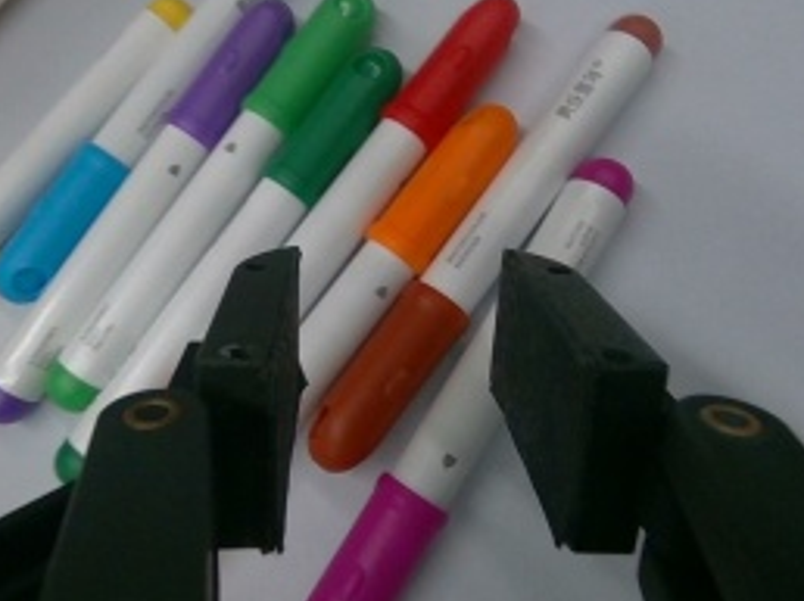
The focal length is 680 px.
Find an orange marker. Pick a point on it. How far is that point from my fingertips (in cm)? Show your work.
Where the fingertips would meet: at (387, 291), depth ≈ 11.2 cm
Orange marker: at (447, 185), depth ≈ 16.8 cm
Forward = object depth - fingertip depth = 16.8 - 11.2 = 5.6 cm
Right of the fingertips ≈ 1.9 cm
Down from the fingertips ≈ -2.3 cm
Distance = sqrt(forward^2 + right^2 + down^2) = sqrt(5.6^2 + 1.9^2 + (-2.3)^2) = 6.3 cm
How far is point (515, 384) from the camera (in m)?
0.092
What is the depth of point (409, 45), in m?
0.194
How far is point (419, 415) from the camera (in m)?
0.164
